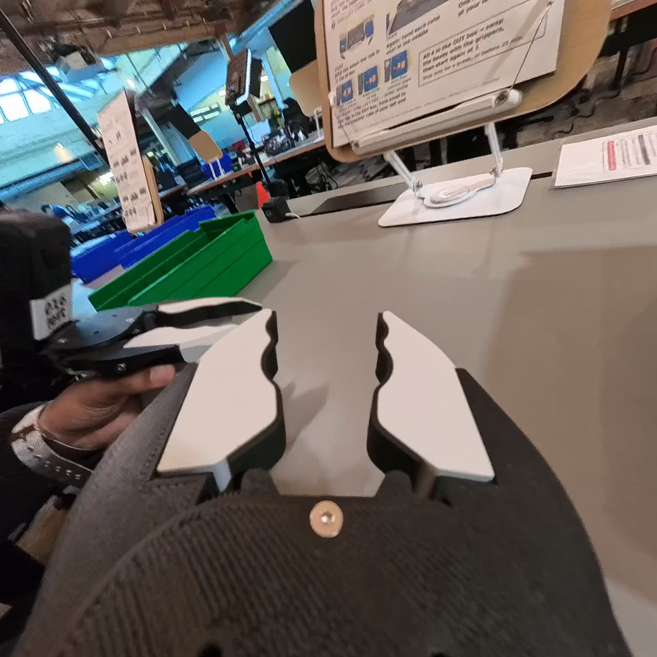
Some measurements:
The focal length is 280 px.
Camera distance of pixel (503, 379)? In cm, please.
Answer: 21.7 cm
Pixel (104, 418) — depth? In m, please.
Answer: 0.219 m
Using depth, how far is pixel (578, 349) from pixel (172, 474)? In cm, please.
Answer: 27.3 cm
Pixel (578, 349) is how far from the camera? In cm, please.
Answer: 21.2 cm
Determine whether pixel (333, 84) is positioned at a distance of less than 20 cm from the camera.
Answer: nope
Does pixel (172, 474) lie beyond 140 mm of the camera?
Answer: nope
